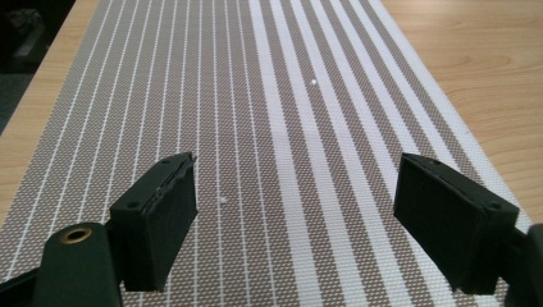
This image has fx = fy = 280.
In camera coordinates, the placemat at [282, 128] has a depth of 20cm.
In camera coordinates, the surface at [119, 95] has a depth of 21cm.
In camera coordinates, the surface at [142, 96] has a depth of 21cm.
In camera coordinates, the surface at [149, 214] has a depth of 6cm.
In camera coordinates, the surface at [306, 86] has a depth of 22cm.
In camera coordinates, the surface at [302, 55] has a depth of 25cm.
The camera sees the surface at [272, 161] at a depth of 18cm.
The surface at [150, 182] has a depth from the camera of 8cm.
